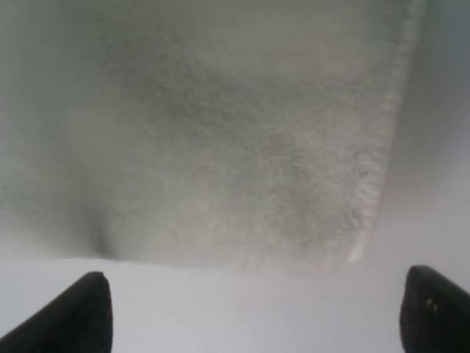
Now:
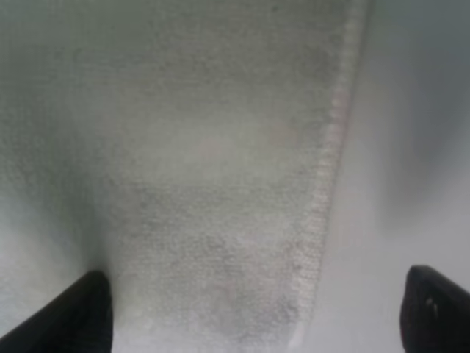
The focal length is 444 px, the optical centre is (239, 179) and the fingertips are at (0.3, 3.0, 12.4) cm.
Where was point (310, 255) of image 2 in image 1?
[378, 160]
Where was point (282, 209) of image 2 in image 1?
[354, 110]
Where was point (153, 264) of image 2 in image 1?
[224, 157]
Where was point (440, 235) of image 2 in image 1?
out of view
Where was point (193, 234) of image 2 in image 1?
[264, 129]
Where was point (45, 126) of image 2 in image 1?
out of view
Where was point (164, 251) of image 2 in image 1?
[236, 144]
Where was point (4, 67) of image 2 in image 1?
out of view
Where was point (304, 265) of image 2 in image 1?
[371, 171]
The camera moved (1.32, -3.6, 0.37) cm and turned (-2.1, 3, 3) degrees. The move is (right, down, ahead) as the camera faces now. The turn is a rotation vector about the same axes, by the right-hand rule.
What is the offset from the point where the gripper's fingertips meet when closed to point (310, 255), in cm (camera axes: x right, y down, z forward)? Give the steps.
Match in image 1: (378, 160)
Lens distortion: small
Without the rotation = (378, 160) rotated by (2.1, -3, -3) degrees = (352, 138)
Shift in y = 138 - 255 = -117 px
Pixels from centre = 138 - 179 = -41 px
Depth = (focal length · move down - pixels from centre · move ahead) / shift = (444 · (-3.6) - (-41) · 0.37) / (-117) = (-1598.4 - (-15.17)) / (-117) = -1583.23 / (-117) = 13.5 cm
Right of the camera = (x - centre x) · depth / focal length = (310 - 239) · 13.5 / 444 = 2.2 cm
Down from the camera = (y - centre y) · depth / focal length = (255 - 179) · 13.5 / 444 = 2.3 cm
Offset = (right, down, depth) - fingertips = (2.2, 2.3, 13.5) - (0.3, 3.0, 12.4) = (1.9, -0.7, 1.1) cm
If I closed now, would that point be between the fingertips? maybe
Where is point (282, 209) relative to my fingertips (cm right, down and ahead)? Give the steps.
Match in image 1: (354, 110)
Lens distortion: small
Without the rotation = (354, 110) rotated by (2.1, -3, -3) degrees = (326, 89)
Shift in y = 89 - 209 = -120 px
Pixels from centre = 89 - 179 = -90 px
Depth = (focal length · move down - pixels from centre · move ahead) / shift = (444 · (-3.6) - (-90) · 0.37) / (-120) = (-1598.4 - (-33.3)) / (-120) = -1565.1 / (-120) = 13.0 cm
Right of the camera = (x - centre x) · depth / focal length = (282 - 239) · 13.0 / 444 = 1.3 cm
Down from the camera = (y - centre y) · depth / focal length = (209 - 179) · 13.0 / 444 = 0.9 cm
Offset = (right, down, depth) - fingertips = (1.3, 0.9, 13.0) - (0.3, 3.0, 12.4) = (1.0, -2.1, 0.6) cm
If I closed now, would that point be between the fingertips? maybe
